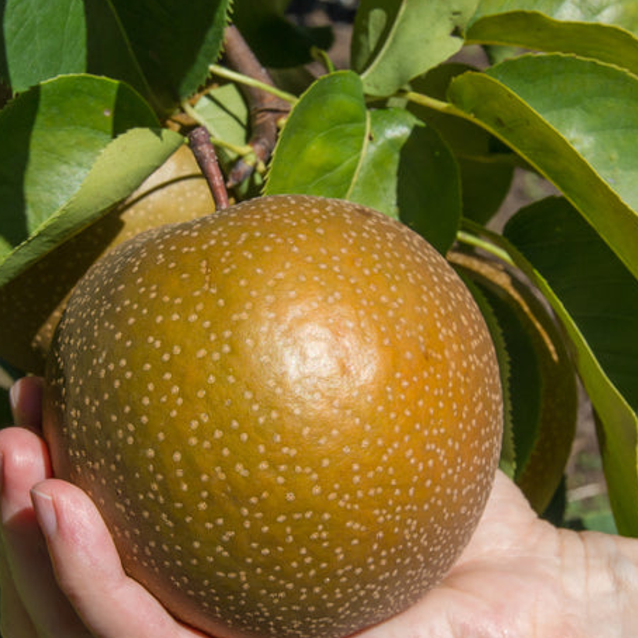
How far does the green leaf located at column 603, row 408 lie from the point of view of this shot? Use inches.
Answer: Somewhere near 14.6 inches.
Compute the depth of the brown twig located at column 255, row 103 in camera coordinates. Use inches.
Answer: The camera is 15.7 inches from the brown twig located at column 255, row 103.
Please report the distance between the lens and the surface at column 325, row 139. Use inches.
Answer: The depth is 14.6 inches.
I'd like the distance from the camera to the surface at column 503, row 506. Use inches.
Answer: I'd estimate 16.6 inches.
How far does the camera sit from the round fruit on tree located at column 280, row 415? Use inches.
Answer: Approximately 12.6 inches.
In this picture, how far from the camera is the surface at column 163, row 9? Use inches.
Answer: Somewhere near 14.7 inches.
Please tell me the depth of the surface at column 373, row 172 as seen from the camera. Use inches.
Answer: About 15.0 inches from the camera.
